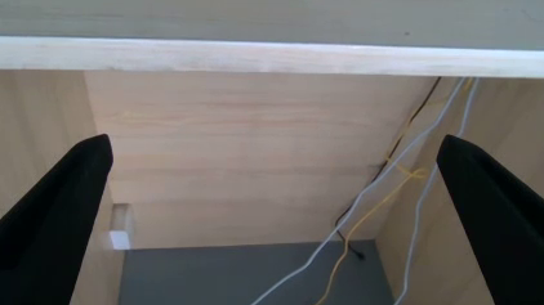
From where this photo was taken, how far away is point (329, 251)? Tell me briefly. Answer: I'd say 117.5 cm.
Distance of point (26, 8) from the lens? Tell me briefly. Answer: Close to 22.8 cm.
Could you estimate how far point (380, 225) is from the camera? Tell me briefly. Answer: Around 118.0 cm.
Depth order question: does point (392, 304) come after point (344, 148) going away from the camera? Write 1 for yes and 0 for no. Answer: 1
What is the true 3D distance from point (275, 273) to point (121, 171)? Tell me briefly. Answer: Straight line: 48.1 cm.
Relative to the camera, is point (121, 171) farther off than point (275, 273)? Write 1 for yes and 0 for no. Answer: 0
